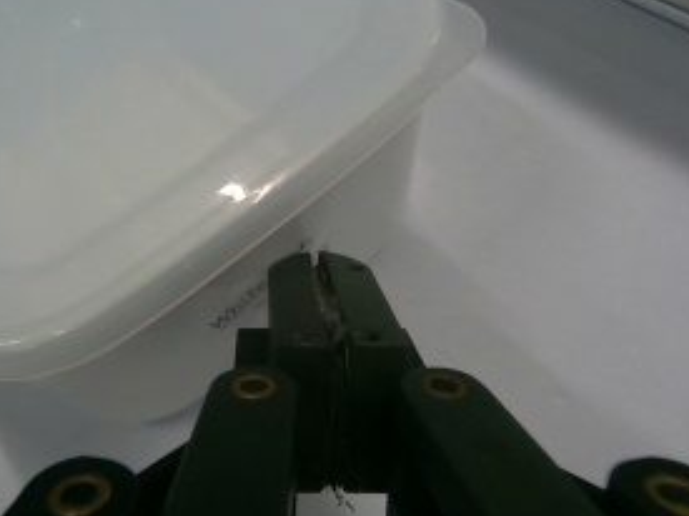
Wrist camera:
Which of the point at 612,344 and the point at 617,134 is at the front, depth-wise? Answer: The point at 612,344, by the look of it.
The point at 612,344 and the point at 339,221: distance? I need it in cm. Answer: I'd say 7.4 centimetres.
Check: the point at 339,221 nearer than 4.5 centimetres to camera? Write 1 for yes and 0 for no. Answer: 0
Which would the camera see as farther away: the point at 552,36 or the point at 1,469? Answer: The more distant is the point at 552,36.
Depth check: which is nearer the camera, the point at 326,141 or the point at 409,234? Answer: The point at 326,141, I think.
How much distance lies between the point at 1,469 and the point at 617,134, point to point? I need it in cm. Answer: It's about 18.9 centimetres.
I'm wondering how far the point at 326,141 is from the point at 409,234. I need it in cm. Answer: Approximately 7.4 centimetres.
